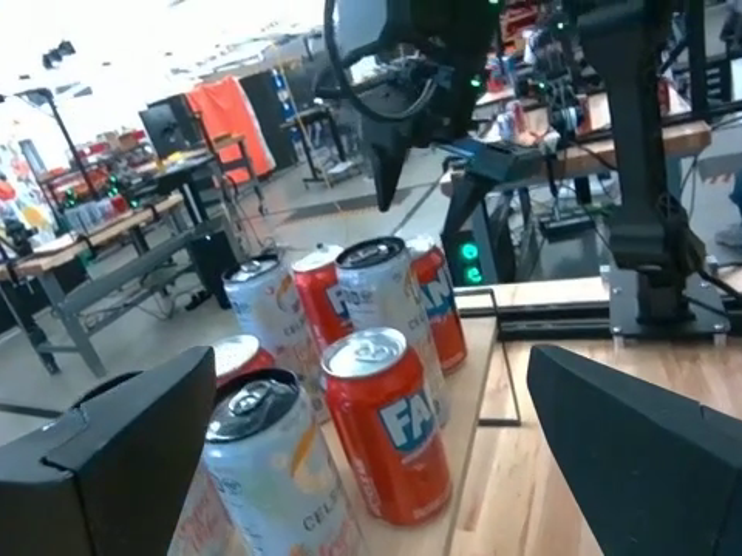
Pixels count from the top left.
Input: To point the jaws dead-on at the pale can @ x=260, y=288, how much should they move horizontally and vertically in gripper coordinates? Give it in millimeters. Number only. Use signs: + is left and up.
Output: [68, -86]
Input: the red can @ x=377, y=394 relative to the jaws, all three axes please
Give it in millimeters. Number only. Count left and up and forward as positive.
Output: [-16, -103, 151]
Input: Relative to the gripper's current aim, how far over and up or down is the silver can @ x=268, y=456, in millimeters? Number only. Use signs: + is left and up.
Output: [37, -88]
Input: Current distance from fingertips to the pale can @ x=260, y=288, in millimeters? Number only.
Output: 300
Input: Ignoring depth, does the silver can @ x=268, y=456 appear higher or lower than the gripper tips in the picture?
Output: lower
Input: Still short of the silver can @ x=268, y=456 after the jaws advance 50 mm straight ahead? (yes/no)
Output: yes
